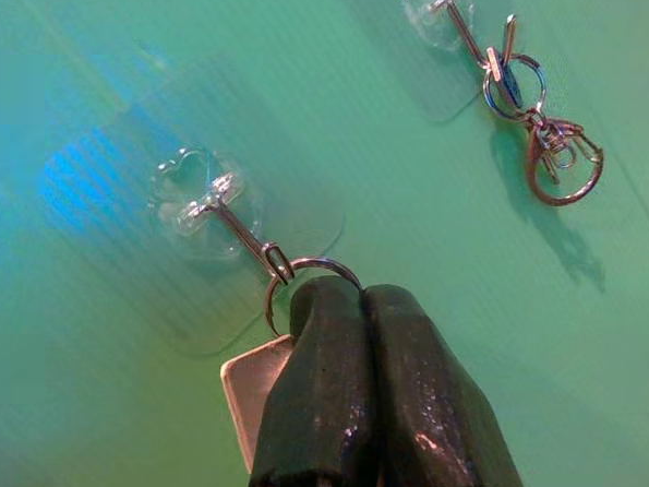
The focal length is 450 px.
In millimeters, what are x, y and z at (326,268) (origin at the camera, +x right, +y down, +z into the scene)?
(1, 7, 118)

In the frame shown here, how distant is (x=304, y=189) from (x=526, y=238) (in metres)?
0.083

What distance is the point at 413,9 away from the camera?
0.132 meters

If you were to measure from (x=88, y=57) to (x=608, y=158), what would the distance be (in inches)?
6.91

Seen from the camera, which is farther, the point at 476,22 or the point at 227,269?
the point at 476,22

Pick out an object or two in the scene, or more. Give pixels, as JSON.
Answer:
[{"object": "clear hook", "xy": [217, 199]}]

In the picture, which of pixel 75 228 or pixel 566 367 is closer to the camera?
pixel 75 228

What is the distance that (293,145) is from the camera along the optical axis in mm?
119

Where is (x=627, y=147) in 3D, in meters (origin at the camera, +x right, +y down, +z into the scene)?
(0.119, -0.037, 0.173)

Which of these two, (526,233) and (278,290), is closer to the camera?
(278,290)

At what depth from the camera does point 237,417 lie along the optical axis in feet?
0.351

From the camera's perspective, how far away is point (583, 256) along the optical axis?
0.541 feet

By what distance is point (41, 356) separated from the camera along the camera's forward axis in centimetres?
9.9

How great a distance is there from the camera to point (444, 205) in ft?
0.458

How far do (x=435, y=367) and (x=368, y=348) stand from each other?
0.038 ft

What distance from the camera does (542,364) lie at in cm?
15.9

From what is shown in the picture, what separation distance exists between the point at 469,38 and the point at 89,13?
106 millimetres

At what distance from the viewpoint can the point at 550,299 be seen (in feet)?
0.523
